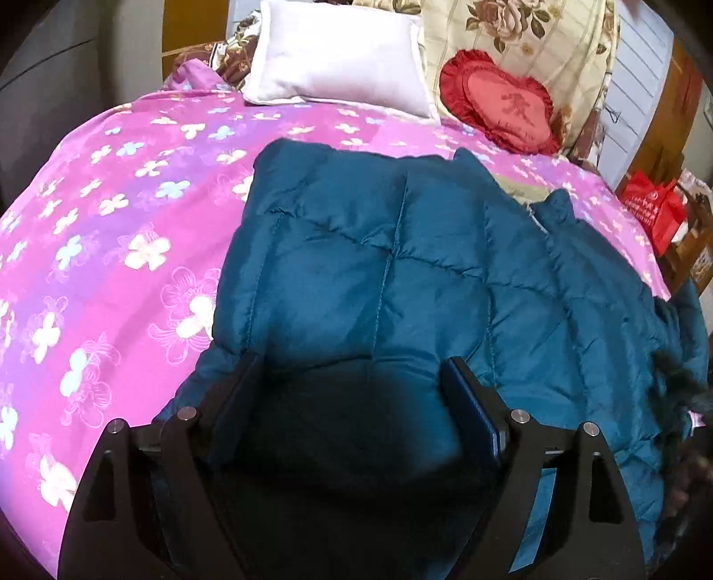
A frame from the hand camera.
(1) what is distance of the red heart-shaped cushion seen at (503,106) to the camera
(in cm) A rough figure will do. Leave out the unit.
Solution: 58
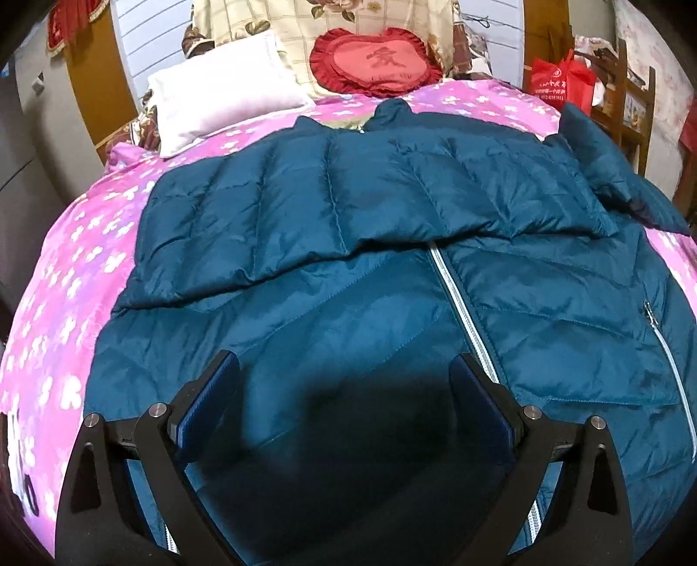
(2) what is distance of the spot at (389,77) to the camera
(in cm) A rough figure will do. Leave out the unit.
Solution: 67
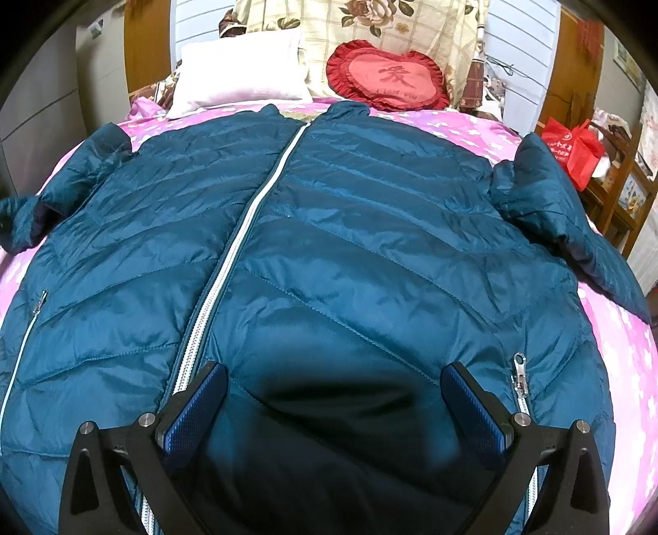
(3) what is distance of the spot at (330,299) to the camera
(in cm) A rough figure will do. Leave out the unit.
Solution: 12
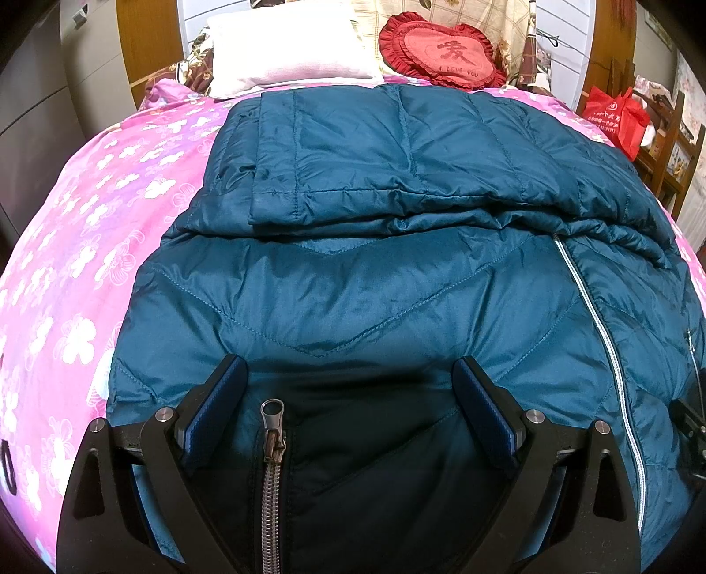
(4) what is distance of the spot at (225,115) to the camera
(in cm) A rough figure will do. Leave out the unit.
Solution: 36
